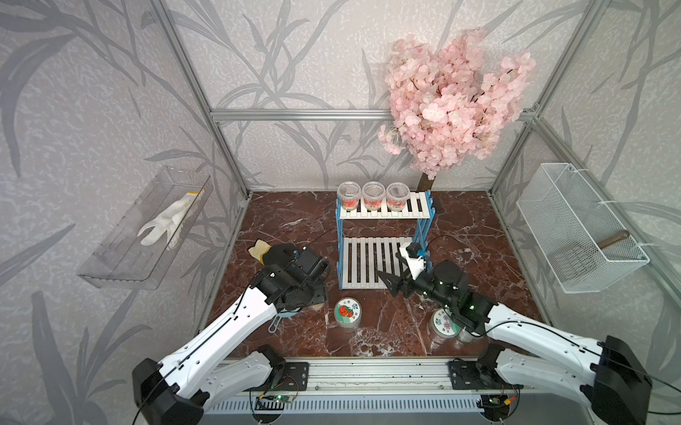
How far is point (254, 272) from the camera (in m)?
0.965
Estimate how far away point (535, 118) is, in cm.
95.2
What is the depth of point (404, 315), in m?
0.869
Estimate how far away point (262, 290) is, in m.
0.490
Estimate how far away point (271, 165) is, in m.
1.166
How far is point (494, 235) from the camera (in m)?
1.076
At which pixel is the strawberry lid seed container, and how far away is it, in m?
(348, 312), 0.789 m
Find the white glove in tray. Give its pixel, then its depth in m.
(170, 220), 0.648 m
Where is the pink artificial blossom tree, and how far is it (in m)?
(444, 107), 0.650 m
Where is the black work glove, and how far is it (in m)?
(260, 248), 1.020 m
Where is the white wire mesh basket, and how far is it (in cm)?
(579, 248), 73.1 cm
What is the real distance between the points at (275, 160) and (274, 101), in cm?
26.9
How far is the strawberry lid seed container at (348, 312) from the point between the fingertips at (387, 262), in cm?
19.9
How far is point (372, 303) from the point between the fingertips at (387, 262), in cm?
22.5
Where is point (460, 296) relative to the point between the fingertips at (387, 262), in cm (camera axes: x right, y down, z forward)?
14.1, 4.2, -17.5
